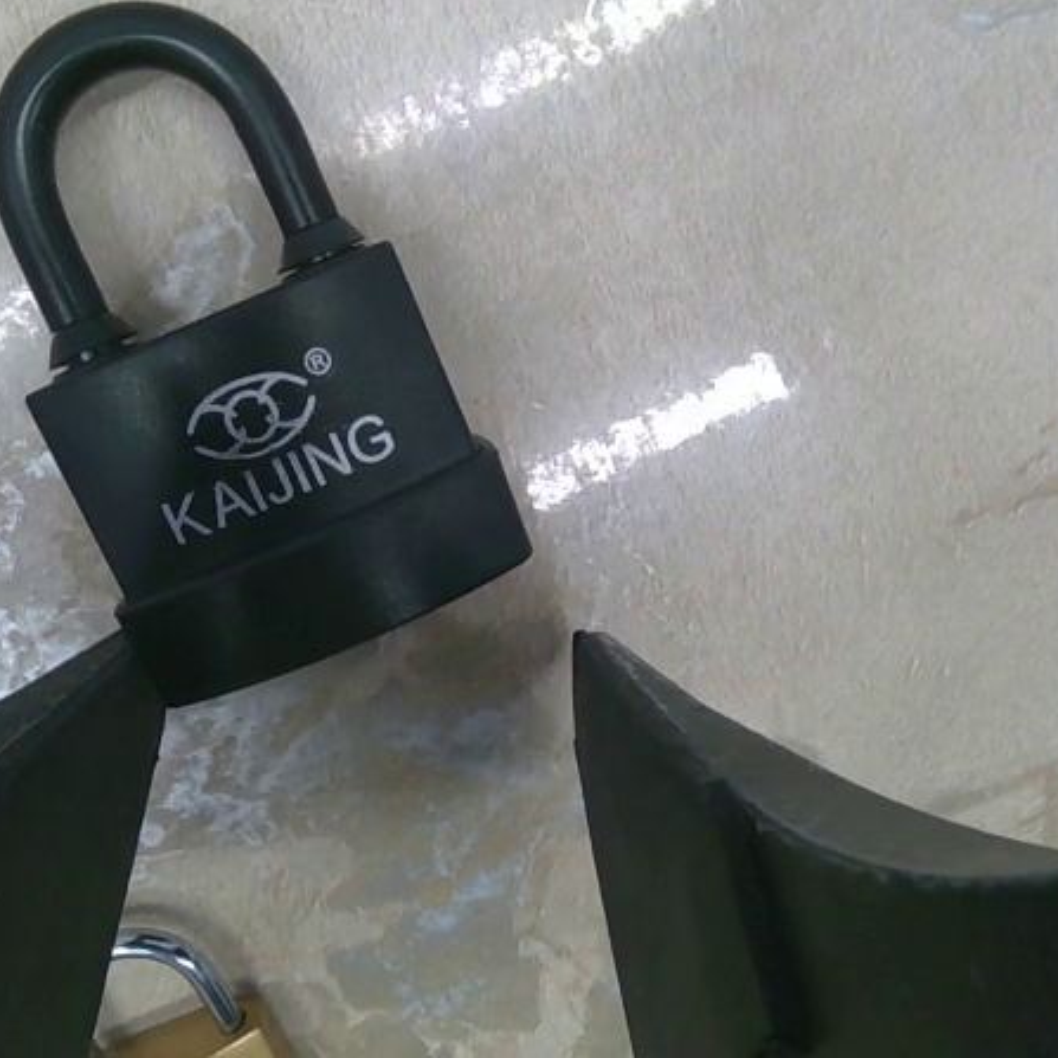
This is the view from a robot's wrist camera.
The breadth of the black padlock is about 51mm.
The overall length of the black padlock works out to 88mm.
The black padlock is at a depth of 119mm.
